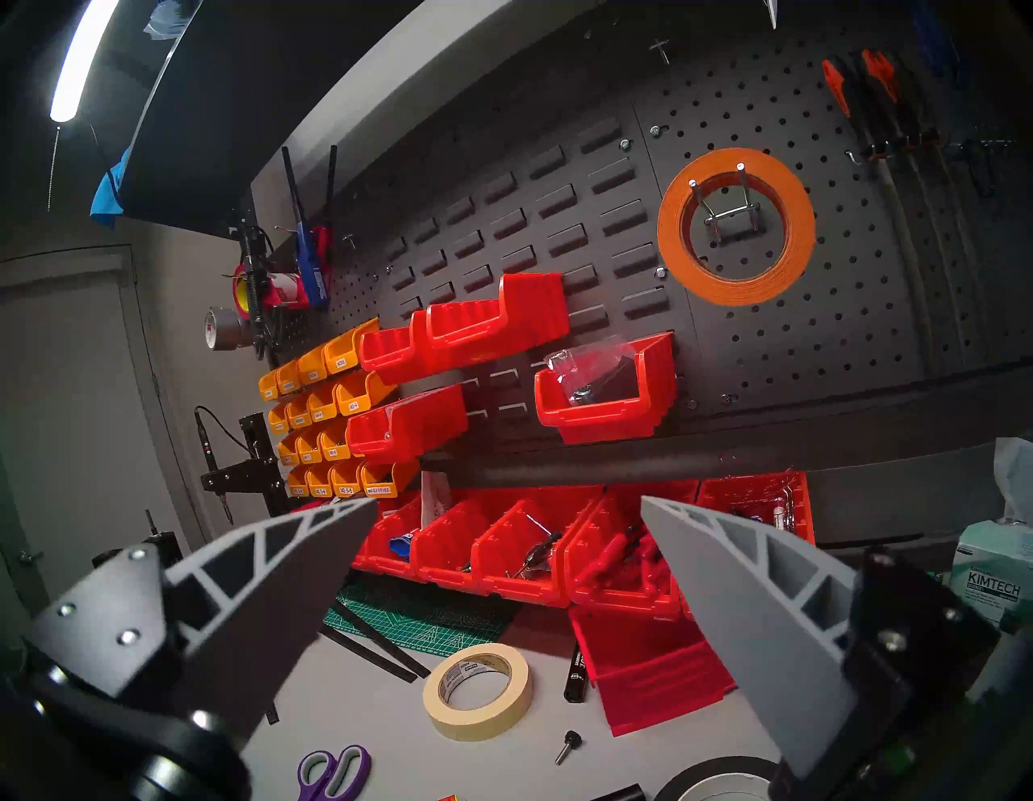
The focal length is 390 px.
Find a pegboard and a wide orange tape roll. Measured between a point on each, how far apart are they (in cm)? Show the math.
Pegboard: pixel (543, 170), depth ≈ 47.0 cm
Wide orange tape roll: pixel (712, 170), depth ≈ 26.4 cm
Difference across the image ≈ 15.7 cm
Depth difference = 47.0 - 26.4 = 20.6 cm
Total distance = sqrt(difference across the image^2 + depth difference^2) = sqrt(15.7^2 + 20.6^2) = 25.9 cm
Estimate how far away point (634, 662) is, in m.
0.369
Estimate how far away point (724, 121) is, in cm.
35.4
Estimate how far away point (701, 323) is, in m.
0.414
